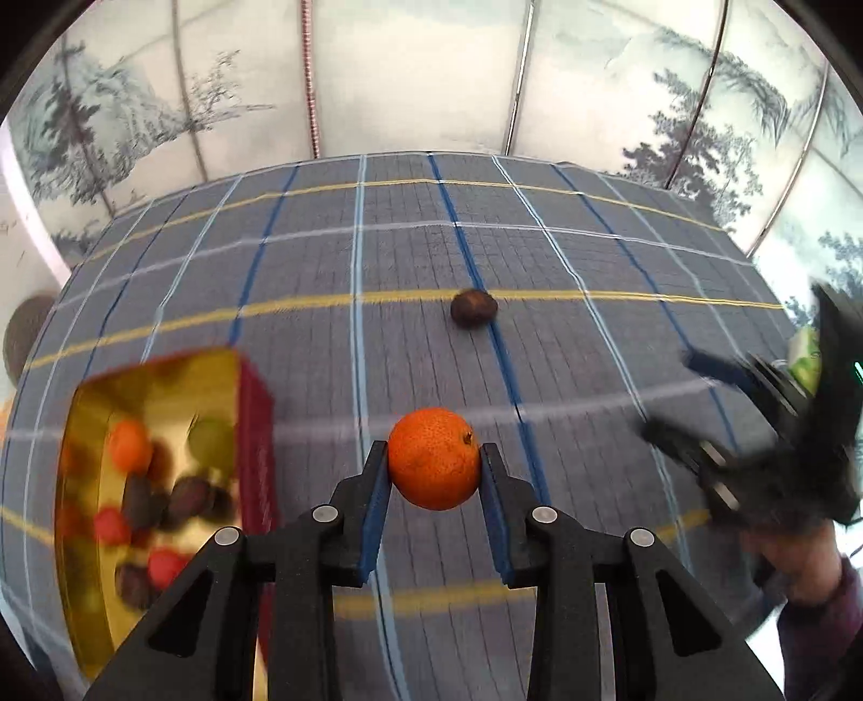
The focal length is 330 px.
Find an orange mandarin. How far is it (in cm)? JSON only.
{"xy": [435, 459], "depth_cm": 9.6}
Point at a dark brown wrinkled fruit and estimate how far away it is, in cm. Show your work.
Location: (473, 308)
Edge pixels: (450, 309), (498, 309)
Apparent size = 498 - 450 = 48 px
Physical size ≈ 3.6 cm
Depth = focal length × physical size / apparent size = 330 × 3.6 / 48 = 24.8 cm
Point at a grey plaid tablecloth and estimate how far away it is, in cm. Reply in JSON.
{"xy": [567, 259], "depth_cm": 31.1}
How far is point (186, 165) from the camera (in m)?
0.71
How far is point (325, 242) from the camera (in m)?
0.30
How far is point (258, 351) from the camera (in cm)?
22.7
